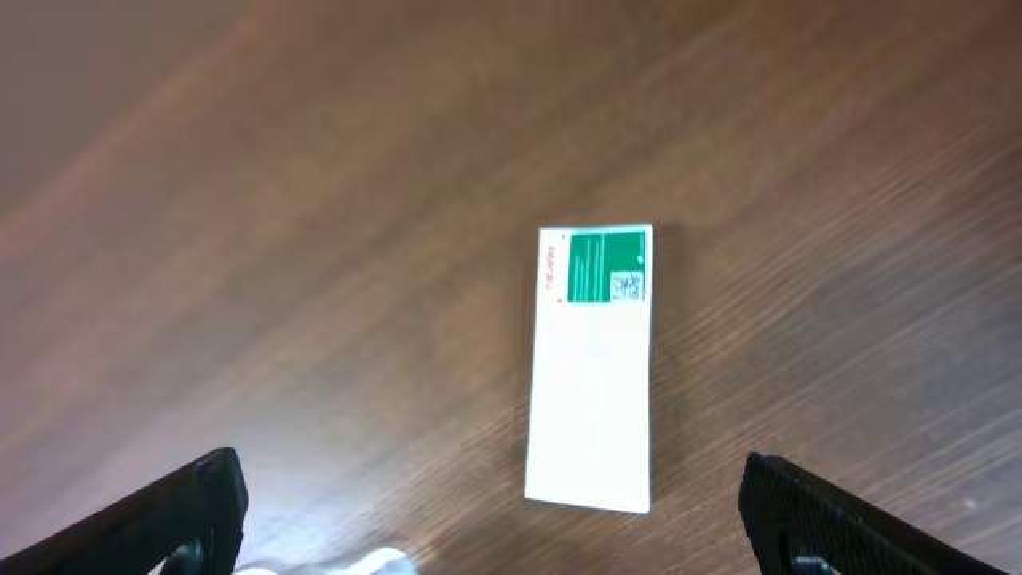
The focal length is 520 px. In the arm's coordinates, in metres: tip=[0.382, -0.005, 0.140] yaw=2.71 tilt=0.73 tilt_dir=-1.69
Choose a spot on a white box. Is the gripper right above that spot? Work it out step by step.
White box: at (586, 463)
Spot straight below the gripper: (587, 447)
Error right in the picture ≈ -0.001 m
Error up in the picture ≈ -0.006 m
Picture right, in the arm's axes = (cos(yaw), sin(yaw)) = (cos(2.71), sin(2.71)) = (-0.908, 0.418)
Picture up, in the arm's axes = (-sin(yaw), cos(yaw)) = (-0.418, -0.908)
Move = error right · picture right + error up · picture up = -0.001 · (-0.908, 0.418) + (-0.006) · (-0.418, -0.908) = (0.003, 0.005) m
Target = tip + move = (0.382, -0.005) + (0.003, 0.005) = (0.385, 0.000) m
Distance to move = √(0.003² + 0.005²) = 0.006 m
Lined up (within 0.02 m)? 0.006 < 0.02, so yes
